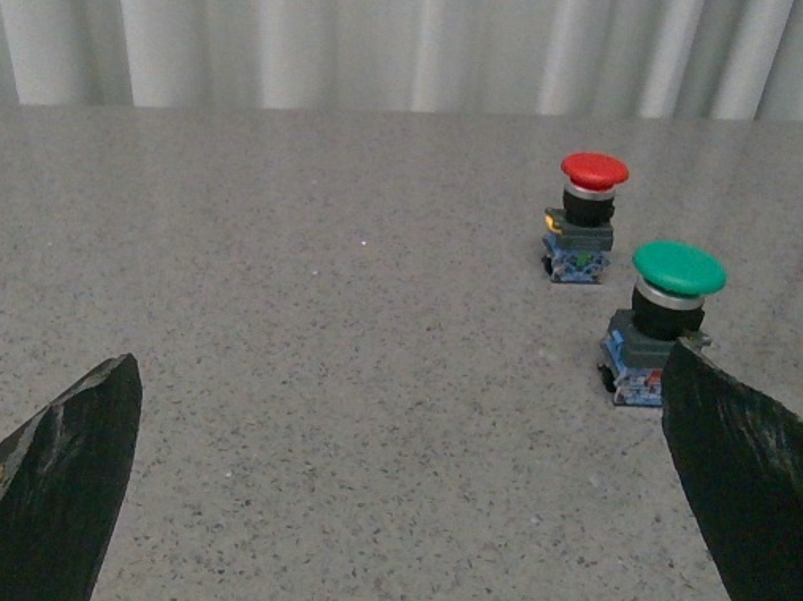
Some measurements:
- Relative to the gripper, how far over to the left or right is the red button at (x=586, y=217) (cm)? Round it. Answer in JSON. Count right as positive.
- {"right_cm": 14}
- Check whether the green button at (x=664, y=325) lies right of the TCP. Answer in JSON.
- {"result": true}
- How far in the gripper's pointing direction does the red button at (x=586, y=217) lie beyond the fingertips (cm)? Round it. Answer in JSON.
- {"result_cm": 25}
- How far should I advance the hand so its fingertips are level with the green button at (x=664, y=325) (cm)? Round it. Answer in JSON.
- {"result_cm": 14}
